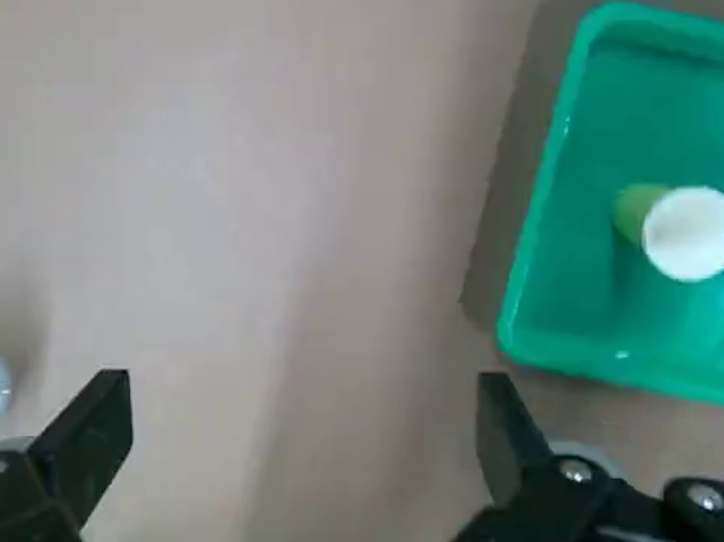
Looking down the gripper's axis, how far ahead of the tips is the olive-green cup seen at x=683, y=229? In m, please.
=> About 0.301 meters
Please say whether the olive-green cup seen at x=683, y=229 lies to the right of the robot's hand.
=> Yes
